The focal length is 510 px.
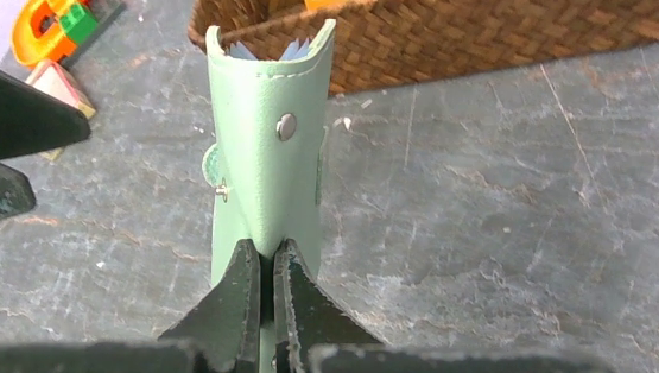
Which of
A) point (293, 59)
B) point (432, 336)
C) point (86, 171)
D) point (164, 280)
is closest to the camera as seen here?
point (293, 59)

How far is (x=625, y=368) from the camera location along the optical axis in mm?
228

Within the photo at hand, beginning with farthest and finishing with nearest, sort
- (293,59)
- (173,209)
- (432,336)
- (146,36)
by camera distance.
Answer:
(146,36), (173,209), (432,336), (293,59)

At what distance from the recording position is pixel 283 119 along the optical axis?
0.390 feet

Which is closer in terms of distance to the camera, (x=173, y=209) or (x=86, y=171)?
(x=173, y=209)

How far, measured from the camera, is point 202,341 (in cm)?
7.7

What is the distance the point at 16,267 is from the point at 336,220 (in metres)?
0.31

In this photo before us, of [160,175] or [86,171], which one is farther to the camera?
[86,171]

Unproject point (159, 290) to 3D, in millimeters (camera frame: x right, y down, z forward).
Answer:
(-120, 73, 349)

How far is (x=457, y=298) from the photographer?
267 millimetres

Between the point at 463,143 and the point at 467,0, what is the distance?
7.9 centimetres

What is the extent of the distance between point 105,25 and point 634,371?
0.53 meters

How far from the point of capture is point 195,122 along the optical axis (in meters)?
0.40

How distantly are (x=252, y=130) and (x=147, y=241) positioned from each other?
0.28m

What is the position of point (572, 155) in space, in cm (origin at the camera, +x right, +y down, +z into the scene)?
(12.2, -1.6, 27.2)

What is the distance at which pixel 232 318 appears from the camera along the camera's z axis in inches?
3.43

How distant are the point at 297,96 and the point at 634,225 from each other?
0.20 metres

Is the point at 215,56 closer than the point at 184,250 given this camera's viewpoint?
Yes

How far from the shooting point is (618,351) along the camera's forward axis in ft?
0.76

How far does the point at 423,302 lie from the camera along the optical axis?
27.3cm

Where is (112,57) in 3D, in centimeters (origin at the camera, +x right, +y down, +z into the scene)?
(-21.7, -12.9, 49.2)

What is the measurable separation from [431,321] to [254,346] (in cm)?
20.6

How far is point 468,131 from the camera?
0.988 ft
